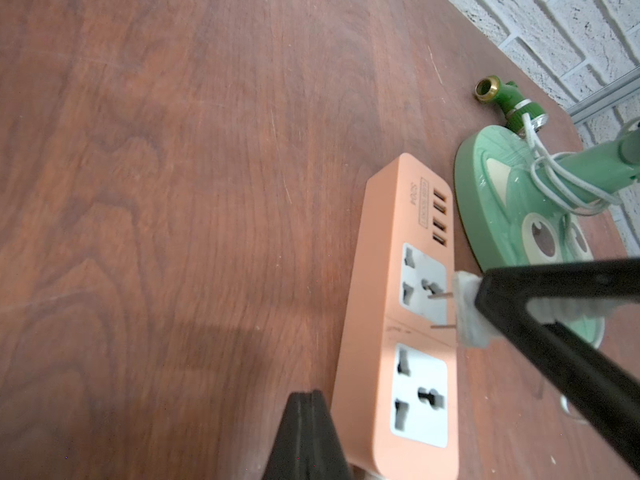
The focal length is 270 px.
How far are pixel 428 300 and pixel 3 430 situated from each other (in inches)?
6.24

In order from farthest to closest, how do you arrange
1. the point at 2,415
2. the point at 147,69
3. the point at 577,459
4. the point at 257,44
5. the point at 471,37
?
the point at 471,37
the point at 577,459
the point at 257,44
the point at 147,69
the point at 2,415

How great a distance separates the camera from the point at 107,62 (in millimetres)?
117

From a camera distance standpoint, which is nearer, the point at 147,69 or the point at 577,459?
the point at 147,69

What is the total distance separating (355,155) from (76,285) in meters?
0.16

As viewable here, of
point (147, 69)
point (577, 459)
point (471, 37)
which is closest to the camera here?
point (147, 69)

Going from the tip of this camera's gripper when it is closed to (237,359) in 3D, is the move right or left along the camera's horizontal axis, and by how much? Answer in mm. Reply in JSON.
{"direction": "left", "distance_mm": 30}

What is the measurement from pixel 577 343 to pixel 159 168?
0.544ft

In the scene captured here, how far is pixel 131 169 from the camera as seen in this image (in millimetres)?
109

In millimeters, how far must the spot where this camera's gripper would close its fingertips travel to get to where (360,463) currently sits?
33

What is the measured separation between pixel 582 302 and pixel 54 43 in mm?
219

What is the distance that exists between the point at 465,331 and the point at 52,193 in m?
0.17

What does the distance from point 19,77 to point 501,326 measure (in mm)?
200

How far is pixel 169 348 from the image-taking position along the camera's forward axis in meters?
0.10

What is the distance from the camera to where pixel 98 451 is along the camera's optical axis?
79 mm

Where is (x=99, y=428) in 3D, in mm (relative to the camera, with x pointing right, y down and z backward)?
(-70, 56, -81)

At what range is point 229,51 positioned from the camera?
156mm

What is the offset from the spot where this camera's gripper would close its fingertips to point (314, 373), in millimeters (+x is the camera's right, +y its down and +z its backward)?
(1, 5, -29)

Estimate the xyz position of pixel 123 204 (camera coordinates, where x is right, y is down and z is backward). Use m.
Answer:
(-0.078, -0.013, -0.104)

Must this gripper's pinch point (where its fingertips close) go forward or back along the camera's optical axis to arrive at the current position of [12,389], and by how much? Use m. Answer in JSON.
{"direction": "back", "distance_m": 0.020}

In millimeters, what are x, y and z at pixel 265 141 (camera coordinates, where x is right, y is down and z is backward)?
(-31, -51, -150)

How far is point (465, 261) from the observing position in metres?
0.21

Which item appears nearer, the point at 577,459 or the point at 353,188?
the point at 353,188

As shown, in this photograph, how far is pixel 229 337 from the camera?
0.357ft

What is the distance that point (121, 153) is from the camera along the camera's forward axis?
10.9cm

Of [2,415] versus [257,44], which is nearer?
[2,415]

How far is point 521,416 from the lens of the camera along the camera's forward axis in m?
0.19
